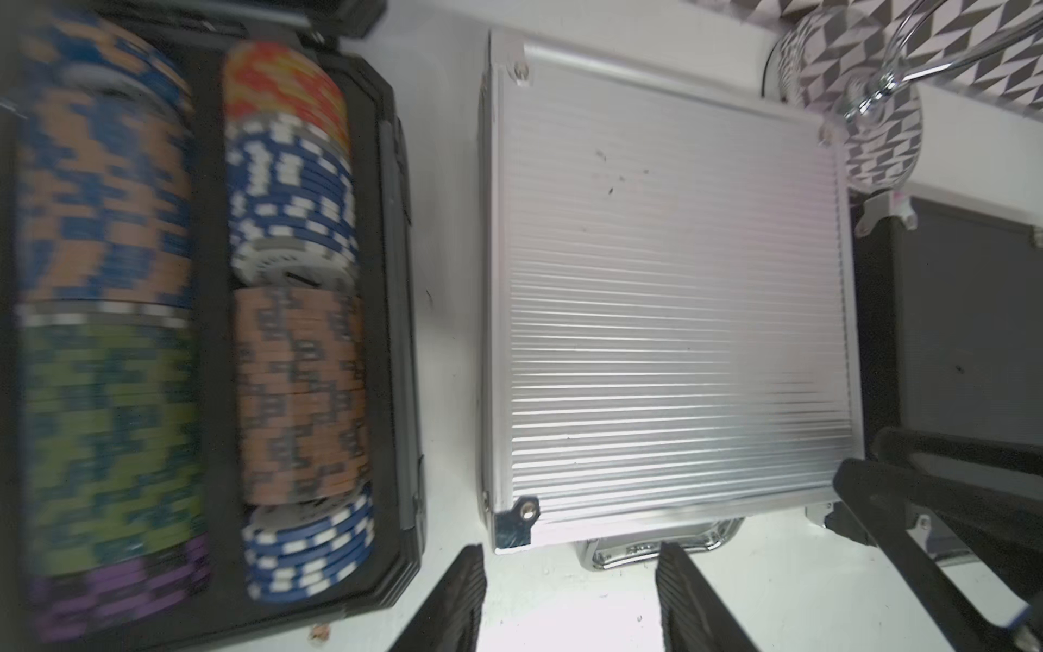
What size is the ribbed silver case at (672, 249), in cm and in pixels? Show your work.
Real size: about 20.1 cm
Opposite edges: (672, 74), (672, 527)
Size in the image = 527 - 74 = 453 px
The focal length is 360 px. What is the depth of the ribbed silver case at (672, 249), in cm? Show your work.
Depth = focal length * real size / size in the image = 360 * 20.1 / 453 = 16.0 cm
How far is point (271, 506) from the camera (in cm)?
12.2
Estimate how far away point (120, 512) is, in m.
0.11
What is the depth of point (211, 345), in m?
0.13
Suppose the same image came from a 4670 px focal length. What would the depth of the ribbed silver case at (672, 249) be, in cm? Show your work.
Depth = focal length * real size / size in the image = 4670 * 20.1 / 453 = 207.2 cm
